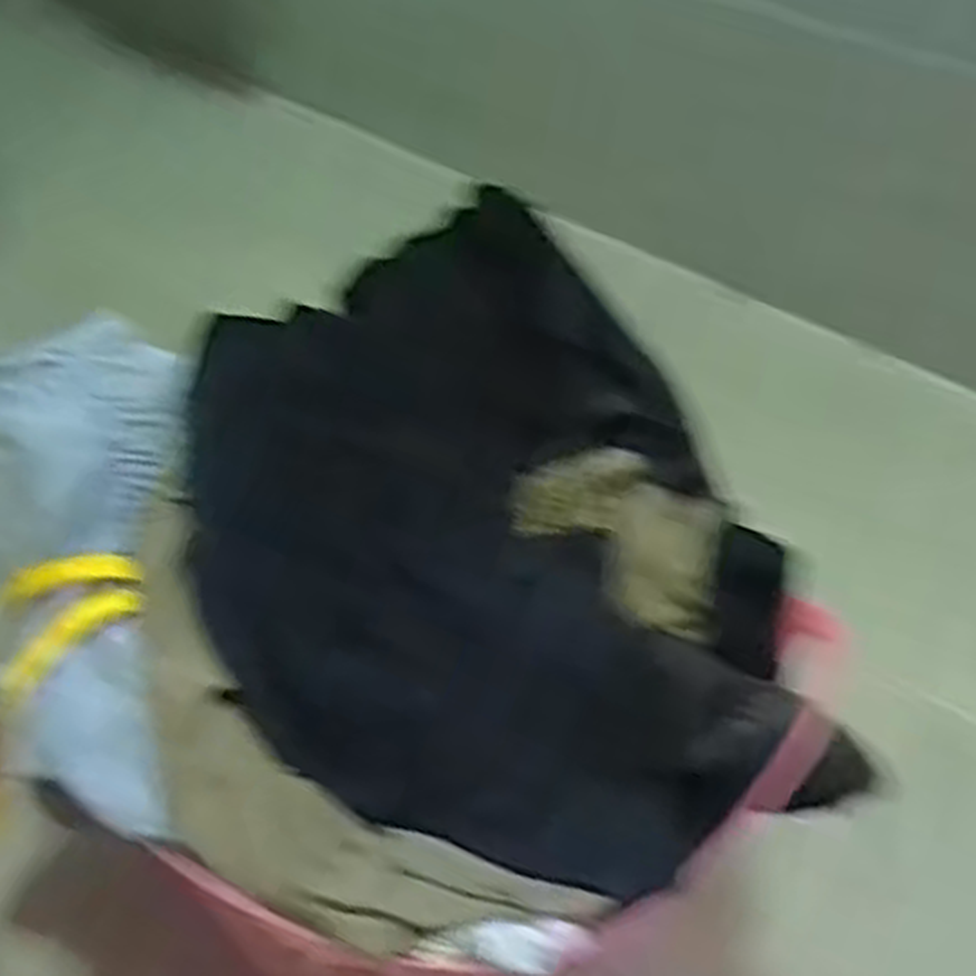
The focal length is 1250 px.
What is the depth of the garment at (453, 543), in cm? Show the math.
Edge pixels: (489, 186), (489, 864)
True span: about 34.4 cm
Apparent span = 864 - 186 = 678 px
Depth = focal length * true span / apparent span = 1250 * 34.4 / 678 = 63.4 cm
